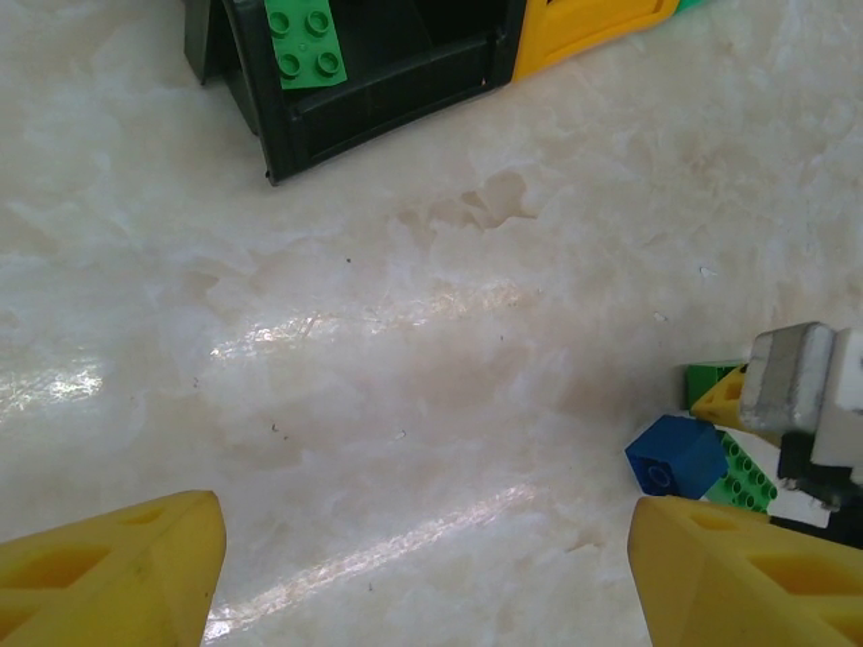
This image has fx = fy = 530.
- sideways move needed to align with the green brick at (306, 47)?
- 4.8 centimetres to the left
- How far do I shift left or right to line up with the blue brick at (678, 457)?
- 12.9 centimetres to the right
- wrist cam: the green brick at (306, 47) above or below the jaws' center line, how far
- 8.0 centimetres up
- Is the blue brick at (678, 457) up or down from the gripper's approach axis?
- Down
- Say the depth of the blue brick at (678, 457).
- About 27.0 centimetres
